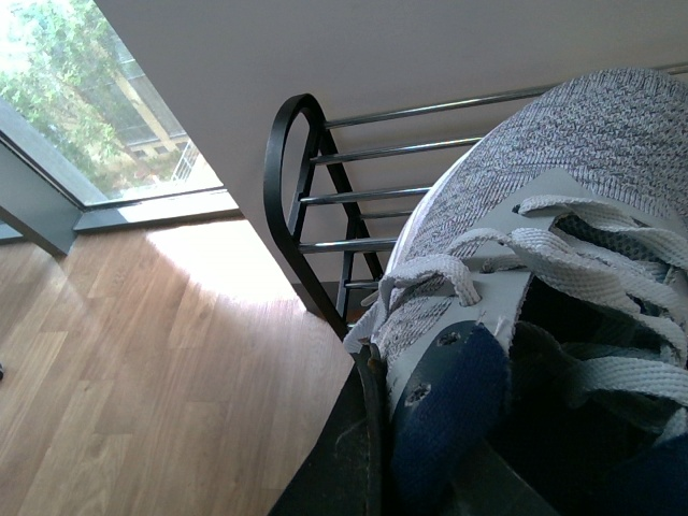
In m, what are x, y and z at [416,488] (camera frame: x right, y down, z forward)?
(0.011, 0.033, 0.063)

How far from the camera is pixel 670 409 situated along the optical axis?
3.40 inches

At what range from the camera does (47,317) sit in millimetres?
1198

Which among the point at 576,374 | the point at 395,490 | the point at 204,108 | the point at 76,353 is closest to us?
the point at 395,490

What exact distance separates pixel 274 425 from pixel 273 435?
0.020m

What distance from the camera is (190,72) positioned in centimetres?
48.9

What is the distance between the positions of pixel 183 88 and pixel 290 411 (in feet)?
1.982

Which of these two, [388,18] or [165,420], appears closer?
[388,18]

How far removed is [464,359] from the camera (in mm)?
71

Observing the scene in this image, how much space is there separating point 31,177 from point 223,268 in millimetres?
725

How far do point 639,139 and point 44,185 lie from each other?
1.613 m

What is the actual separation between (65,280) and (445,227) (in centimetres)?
145.2

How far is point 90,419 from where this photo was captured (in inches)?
37.53

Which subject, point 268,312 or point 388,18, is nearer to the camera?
point 388,18

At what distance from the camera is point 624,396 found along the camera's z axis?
0.092m

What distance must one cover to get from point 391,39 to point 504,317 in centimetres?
41.4

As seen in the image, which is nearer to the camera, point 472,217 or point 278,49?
point 472,217

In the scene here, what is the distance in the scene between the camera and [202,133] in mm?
570

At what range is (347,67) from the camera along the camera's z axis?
1.483 ft

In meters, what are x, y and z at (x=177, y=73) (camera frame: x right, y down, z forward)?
(-0.191, -0.220, 0.492)

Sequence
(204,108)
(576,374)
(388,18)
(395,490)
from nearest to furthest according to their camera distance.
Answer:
(395,490) < (576,374) < (388,18) < (204,108)

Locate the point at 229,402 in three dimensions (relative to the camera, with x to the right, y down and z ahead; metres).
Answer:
(-0.236, 0.286, 0.885)

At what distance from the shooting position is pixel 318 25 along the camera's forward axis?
0.423m
